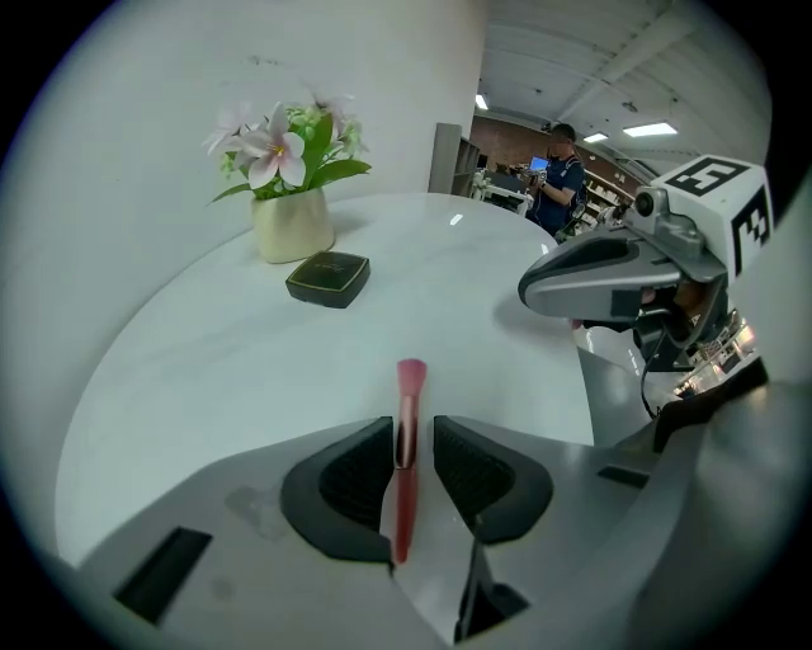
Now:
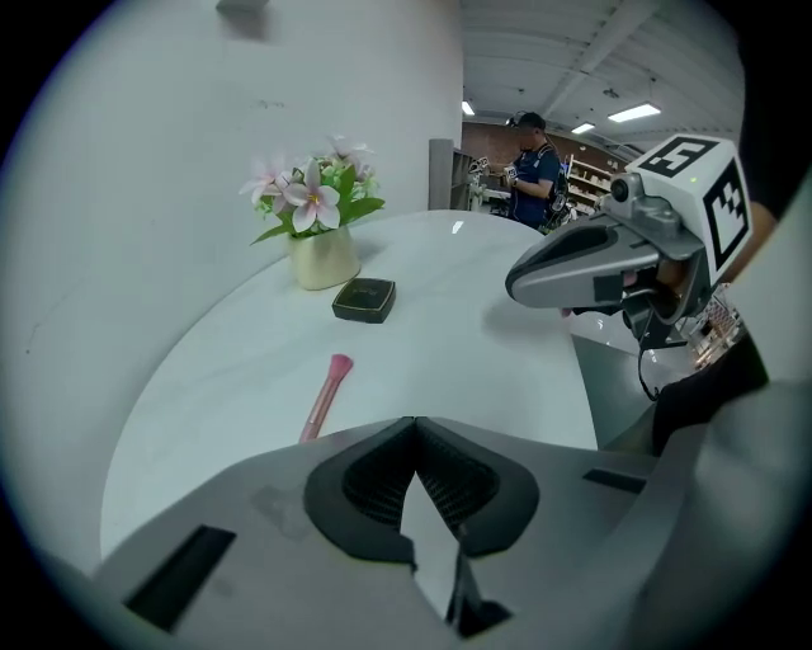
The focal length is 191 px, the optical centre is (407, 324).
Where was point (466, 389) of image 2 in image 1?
[442, 407]
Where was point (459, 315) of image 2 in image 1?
[445, 307]
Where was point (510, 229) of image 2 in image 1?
[513, 222]
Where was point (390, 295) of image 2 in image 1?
[359, 273]
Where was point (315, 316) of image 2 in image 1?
[272, 293]
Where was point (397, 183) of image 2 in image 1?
[397, 162]
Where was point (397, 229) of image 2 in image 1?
[388, 206]
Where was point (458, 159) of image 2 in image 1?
[465, 147]
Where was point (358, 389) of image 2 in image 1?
[298, 393]
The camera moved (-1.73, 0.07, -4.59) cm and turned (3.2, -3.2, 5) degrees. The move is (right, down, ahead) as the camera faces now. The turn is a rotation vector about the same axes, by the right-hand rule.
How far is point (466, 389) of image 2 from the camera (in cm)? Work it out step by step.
In image 1: (442, 407)
Lens distortion: small
Corrected for the turn = (442, 407) rotated by (-3.2, 3.2, -5) degrees = (462, 417)
Disparity in y = 417 - 389 = 28 px
Pixels from centre = 417 - 324 = 93 px
Depth = (focal length * move down - pixels from centre * move ahead) / disparity = (191 * 0.07 - 93 * (-4.59)) / 28 = (13.37 - (-426.87)) / 28 = 440.24 / 28 = 15.7 cm
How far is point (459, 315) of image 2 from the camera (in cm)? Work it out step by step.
In image 1: (445, 307)
Lens distortion: small
Corrected for the turn = (445, 307) rotated by (-3.2, 3.2, -5) degrees = (455, 314)
Disparity in x = 455 - 459 = -4 px, too small to triangulate
Depth by eye ≈ 21.8 cm
